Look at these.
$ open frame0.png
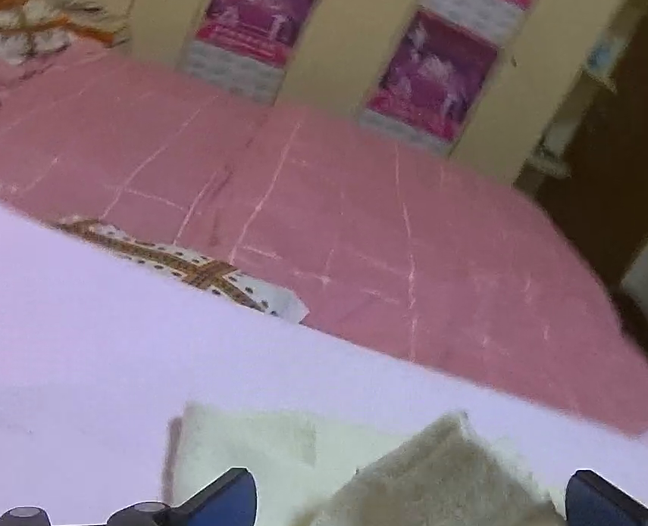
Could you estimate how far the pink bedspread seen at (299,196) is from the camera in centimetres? approximately 98.4 cm
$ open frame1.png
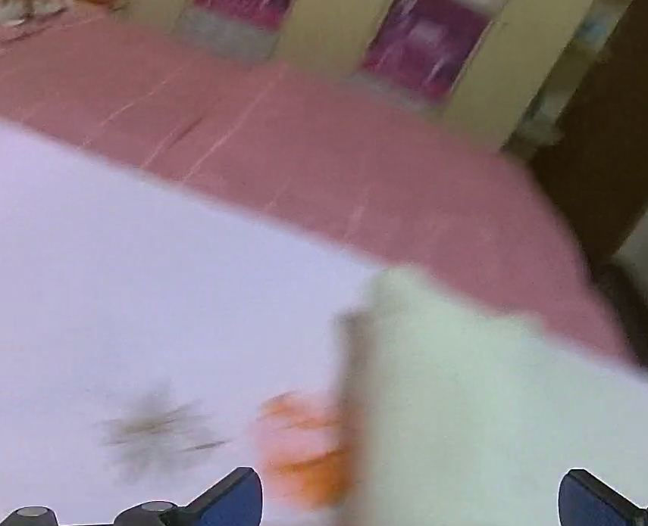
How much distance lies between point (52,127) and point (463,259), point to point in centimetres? approximately 79.9 cm
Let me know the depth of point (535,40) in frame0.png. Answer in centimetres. approximately 197.0 cm
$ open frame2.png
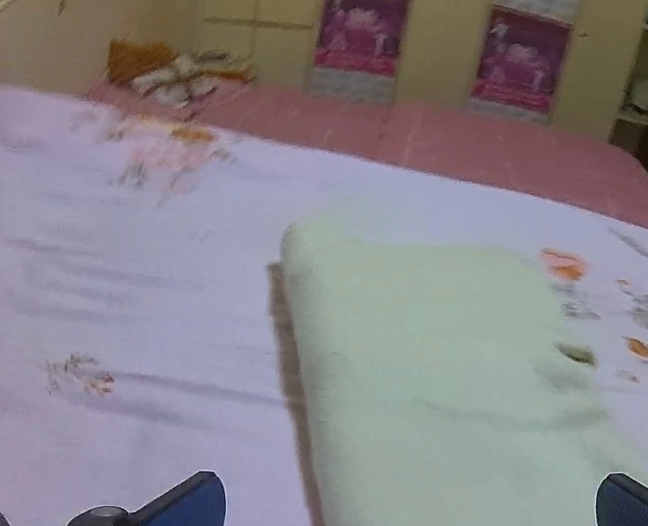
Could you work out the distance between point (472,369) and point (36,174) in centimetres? approximately 44.4 cm
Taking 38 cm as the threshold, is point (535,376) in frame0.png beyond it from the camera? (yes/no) yes
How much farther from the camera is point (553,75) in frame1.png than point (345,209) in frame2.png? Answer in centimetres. 194.5 cm
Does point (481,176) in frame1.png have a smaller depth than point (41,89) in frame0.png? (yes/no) no
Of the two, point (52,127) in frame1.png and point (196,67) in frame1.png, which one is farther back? point (196,67) in frame1.png
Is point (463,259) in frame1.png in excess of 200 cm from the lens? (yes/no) no
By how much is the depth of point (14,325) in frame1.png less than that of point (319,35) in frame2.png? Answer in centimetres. 216.4 cm
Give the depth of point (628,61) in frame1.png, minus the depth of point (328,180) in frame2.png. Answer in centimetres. 183.0 cm
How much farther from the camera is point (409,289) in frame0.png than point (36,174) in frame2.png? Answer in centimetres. 34.8 cm
